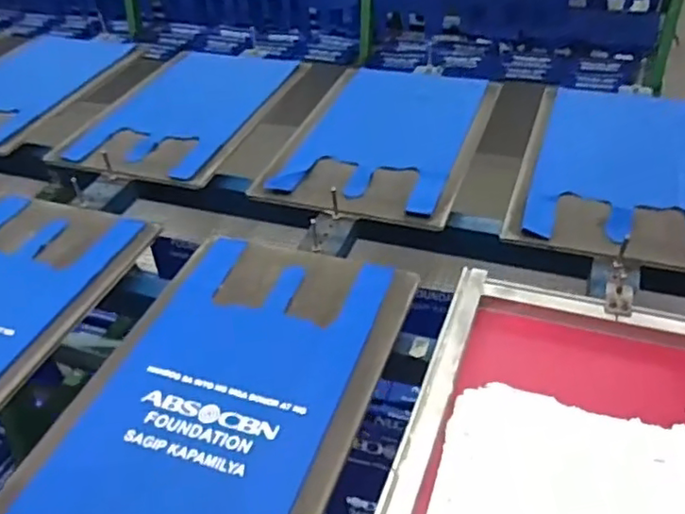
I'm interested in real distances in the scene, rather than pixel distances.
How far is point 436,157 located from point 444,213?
0.602ft

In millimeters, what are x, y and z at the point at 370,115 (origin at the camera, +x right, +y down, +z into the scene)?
(66, -326, 1502)

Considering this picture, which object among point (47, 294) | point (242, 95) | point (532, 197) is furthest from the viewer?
point (242, 95)

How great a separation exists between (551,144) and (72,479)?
3.771 ft

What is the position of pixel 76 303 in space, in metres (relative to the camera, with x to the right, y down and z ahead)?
(-0.454, 0.082, 1.072)

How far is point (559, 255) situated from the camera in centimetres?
106.7

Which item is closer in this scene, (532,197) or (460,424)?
(460,424)

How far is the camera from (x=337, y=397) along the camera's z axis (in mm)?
853

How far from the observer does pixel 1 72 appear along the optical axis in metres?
1.811

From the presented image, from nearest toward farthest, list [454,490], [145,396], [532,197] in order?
[454,490] → [145,396] → [532,197]

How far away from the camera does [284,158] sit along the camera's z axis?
1379 millimetres

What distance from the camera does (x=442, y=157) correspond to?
1302 millimetres

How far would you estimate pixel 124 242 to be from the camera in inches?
46.53

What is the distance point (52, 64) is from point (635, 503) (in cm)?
182.4

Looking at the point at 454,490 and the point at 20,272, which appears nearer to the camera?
the point at 454,490

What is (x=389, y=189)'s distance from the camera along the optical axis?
1.235 metres

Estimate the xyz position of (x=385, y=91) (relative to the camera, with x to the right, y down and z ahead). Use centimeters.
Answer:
(10.8, -40.8, 160.6)

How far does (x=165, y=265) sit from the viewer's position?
66.39 inches

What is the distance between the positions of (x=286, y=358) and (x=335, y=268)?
0.207 m

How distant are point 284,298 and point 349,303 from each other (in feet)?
0.359

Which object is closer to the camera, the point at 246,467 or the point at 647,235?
the point at 246,467

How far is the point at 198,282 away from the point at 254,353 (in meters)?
0.202

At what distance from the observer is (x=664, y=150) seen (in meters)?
1.315
